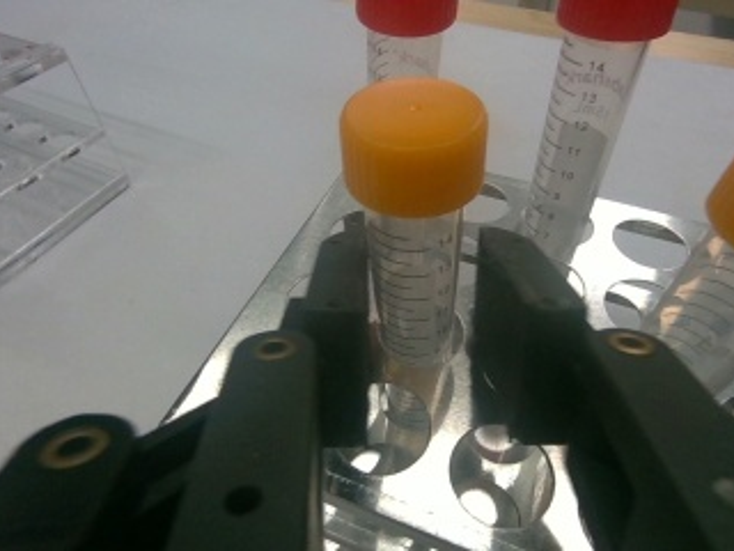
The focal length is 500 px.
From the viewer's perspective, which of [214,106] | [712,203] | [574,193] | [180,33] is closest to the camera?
[712,203]

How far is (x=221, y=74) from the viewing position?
0.34 metres

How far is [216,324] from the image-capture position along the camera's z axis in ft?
0.67

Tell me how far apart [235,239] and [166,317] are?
4.9cm

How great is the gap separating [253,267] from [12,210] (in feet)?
0.40

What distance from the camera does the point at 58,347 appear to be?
199 mm

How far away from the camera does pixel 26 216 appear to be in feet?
0.78

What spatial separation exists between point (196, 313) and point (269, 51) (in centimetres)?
23.3

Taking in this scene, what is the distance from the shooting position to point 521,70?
33.2cm

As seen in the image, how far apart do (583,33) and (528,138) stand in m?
0.20

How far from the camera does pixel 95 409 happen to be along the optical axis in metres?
0.18

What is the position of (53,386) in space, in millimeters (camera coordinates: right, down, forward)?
(-115, 41, 187)

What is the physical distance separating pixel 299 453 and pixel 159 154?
265 mm

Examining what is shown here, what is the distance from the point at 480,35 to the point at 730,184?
0.35 meters

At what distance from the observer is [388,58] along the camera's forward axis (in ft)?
0.34

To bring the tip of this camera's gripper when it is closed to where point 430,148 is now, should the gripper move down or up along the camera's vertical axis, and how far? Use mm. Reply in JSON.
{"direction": "up", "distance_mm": 23}

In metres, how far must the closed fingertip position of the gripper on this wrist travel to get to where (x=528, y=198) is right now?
0.04

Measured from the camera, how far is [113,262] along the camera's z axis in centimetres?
22.8

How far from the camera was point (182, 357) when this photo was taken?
19.4cm

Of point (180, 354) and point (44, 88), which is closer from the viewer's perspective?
point (180, 354)

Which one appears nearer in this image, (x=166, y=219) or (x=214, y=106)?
(x=166, y=219)

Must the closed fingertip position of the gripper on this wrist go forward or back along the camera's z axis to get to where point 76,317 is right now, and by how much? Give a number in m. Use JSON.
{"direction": "forward", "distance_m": 0.096}

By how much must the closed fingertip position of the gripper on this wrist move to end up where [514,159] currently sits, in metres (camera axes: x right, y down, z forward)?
(0.067, -0.072, 0.156)

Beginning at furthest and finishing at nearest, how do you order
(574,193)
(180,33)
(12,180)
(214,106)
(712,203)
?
(180,33), (214,106), (12,180), (574,193), (712,203)

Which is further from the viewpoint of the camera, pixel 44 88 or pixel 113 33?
pixel 113 33

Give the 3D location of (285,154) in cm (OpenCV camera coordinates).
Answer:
(-4.5, -6.6, 27.7)

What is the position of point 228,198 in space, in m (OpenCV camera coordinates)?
(-0.070, -0.039, 0.254)
